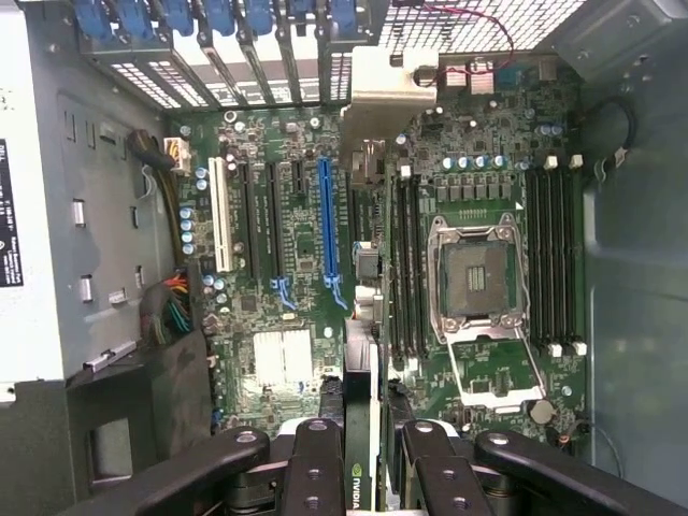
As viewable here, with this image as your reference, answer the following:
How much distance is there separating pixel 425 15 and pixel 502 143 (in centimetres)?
13.4

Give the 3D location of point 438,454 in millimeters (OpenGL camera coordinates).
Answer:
(21, -42, -93)

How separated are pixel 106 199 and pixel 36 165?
54mm

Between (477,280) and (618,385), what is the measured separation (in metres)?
0.128

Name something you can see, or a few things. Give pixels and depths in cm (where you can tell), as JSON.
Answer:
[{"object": "gpu", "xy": [357, 484]}, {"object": "open CPU socket", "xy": [473, 274], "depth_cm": 33.9}]

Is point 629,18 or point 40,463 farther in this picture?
point 629,18

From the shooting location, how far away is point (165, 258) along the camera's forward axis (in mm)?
313

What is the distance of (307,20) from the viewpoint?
216 mm

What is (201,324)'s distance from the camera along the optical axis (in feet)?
1.062

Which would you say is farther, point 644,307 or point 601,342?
point 601,342

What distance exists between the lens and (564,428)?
0.352 metres

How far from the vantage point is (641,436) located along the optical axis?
29.1 cm

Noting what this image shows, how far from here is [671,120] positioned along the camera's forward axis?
24.8 centimetres

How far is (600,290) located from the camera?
0.328 metres

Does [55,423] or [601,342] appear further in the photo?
[601,342]

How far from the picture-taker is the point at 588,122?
32.4 cm

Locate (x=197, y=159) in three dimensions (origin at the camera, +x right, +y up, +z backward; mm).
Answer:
(-113, 80, -326)

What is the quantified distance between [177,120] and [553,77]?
284mm
